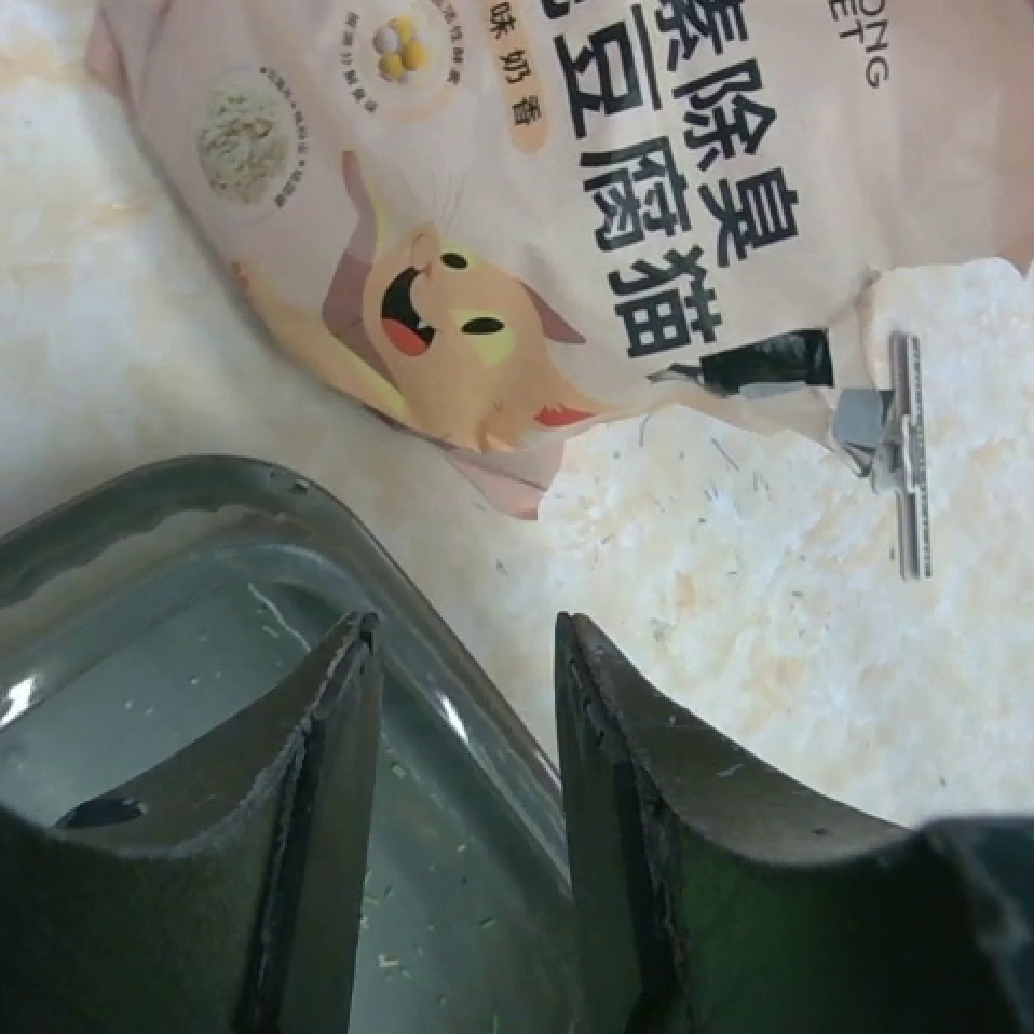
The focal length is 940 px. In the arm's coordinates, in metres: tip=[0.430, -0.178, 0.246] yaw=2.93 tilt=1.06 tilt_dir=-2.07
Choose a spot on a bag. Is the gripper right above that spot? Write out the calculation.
Bag: at (555, 206)
Going straight down, the gripper lands at: (194, 636)
Offset right in the image: about 0.064 m
Offset up in the image: about 0.118 m
Image right, in the arm's axes = (cos(yaw), sin(yaw)) = (cos(2.93), sin(2.93)) = (-0.978, 0.210)
Image up, in the arm's axes = (-sin(yaw), cos(yaw)) = (-0.210, -0.978)
Move = offset right * image right + offset up * image up = 0.064 * (-0.978, 0.210) + 0.118 * (-0.210, -0.978) = (-0.087, -0.102) m
New position = tip + move = (0.430, -0.178) + (-0.087, -0.102) = (0.343, -0.280) m
Length of the move = sqrt((-0.087)^2 + (-0.102)^2) = 0.134 m
Lined up (within 0.02 m)? 0.134 >= 0.02, so no
